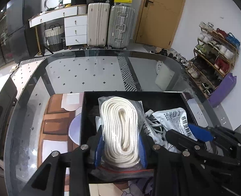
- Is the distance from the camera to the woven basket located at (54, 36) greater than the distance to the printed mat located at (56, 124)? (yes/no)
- Yes.
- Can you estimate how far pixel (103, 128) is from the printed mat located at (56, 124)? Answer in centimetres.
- It comes to 12.7 cm.
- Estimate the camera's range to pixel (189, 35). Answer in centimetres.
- It's roughly 132.1 cm from the lens.
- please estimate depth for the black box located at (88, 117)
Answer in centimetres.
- Roughly 12.1 cm from the viewpoint.
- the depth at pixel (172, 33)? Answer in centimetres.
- About 169.6 cm from the camera.
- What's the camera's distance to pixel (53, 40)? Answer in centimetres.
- I'd say 116.4 cm.
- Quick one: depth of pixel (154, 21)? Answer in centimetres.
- Pixel (154, 21) sits about 148.5 cm away.
